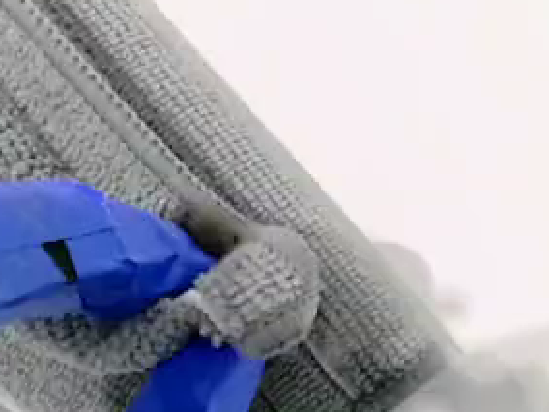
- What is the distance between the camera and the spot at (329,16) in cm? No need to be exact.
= 17
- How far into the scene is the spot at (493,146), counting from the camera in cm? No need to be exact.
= 16
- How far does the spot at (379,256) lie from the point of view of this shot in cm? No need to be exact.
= 17
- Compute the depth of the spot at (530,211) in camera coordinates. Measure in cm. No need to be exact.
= 16
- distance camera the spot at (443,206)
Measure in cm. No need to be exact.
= 17
